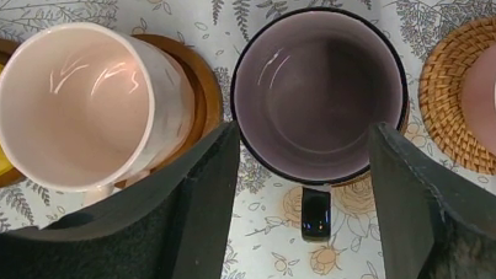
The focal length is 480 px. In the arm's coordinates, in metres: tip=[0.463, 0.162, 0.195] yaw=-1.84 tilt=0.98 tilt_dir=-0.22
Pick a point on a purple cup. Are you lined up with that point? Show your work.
Purple cup: pixel (319, 75)
Spot straight below the gripper: (325, 128)
Error right in the image ~ -0.004 m
Error up in the image ~ 0.035 m
Image right, in the arm's axes = (cos(yaw), sin(yaw)) = (cos(-1.84), sin(-1.84)) = (-0.266, -0.964)
Image up, in the arm's axes = (-sin(yaw), cos(yaw)) = (0.964, -0.266)
Move = error right * image right + error up * image up = -0.004 * (-0.266, -0.964) + 0.035 * (0.964, -0.266) = (0.035, -0.005) m
Goal = tip + move = (0.463, 0.162) + (0.035, -0.005) = (0.498, 0.157) m
Length of the move = sqrt(0.035**2 + (-0.005)**2) = 0.035 m
Lined up (within 0.02 m)? 0.035 >= 0.02, so no
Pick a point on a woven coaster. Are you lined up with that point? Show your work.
Woven coaster: pixel (456, 53)
Spot straight below the gripper: (325, 128)
Error right in the image ~ 0.089 m
Error up in the image ~ 0.050 m
Image right, in the arm's axes = (cos(yaw), sin(yaw)) = (cos(-1.84), sin(-1.84)) = (-0.266, -0.964)
Image up, in the arm's axes = (-sin(yaw), cos(yaw)) = (0.964, -0.266)
Move = error right * image right + error up * image up = 0.089 * (-0.266, -0.964) + 0.050 * (0.964, -0.266) = (0.025, -0.099) m
Goal = tip + move = (0.463, 0.162) + (0.025, -0.099) = (0.488, 0.063) m
Length of the move = sqrt(0.025**2 + (-0.099)**2) = 0.102 m
Lined up (within 0.02 m)? 0.102 >= 0.02, so no
